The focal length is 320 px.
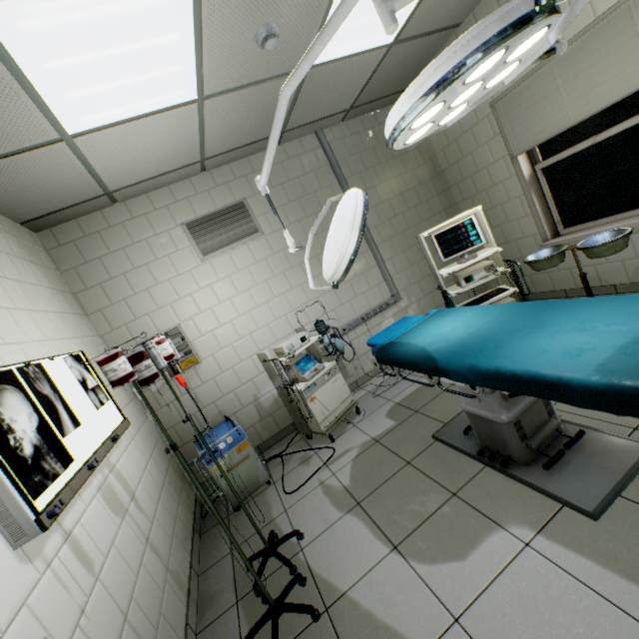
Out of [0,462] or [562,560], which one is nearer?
[0,462]

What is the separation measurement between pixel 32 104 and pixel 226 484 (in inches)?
121

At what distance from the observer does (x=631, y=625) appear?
118cm

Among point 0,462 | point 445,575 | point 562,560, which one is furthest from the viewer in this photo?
point 445,575

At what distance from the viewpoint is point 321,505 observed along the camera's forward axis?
2.55 m

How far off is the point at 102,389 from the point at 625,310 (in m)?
3.24

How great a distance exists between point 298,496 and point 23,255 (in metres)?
3.11

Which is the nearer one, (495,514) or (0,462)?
(0,462)

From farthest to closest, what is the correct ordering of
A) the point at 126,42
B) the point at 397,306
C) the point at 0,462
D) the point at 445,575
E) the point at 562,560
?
1. the point at 397,306
2. the point at 126,42
3. the point at 445,575
4. the point at 562,560
5. the point at 0,462

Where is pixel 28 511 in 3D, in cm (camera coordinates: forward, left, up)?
(122, 111, -73)

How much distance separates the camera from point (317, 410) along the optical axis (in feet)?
10.9

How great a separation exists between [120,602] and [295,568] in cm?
99

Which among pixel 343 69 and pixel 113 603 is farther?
pixel 343 69

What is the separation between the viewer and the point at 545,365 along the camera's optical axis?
133cm

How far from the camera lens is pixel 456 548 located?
5.70 feet

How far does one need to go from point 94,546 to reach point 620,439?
2.90m

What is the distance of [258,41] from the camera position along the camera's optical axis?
2207 mm

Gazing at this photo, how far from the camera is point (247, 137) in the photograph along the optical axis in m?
3.48

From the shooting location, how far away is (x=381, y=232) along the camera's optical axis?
455 cm

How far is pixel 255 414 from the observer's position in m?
3.92

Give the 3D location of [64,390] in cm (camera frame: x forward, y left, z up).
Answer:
(192, 154, -43)

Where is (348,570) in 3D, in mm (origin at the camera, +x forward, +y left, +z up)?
(1921, -177, -1510)

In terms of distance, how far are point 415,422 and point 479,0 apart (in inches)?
164
